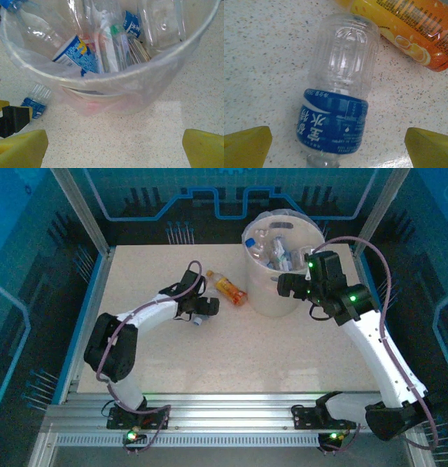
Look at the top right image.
### Distance, please: fingertips to the blue-label bottle near (341, 91). I need it in millimeters. No need to be exact. Format: JSON
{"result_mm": 33}

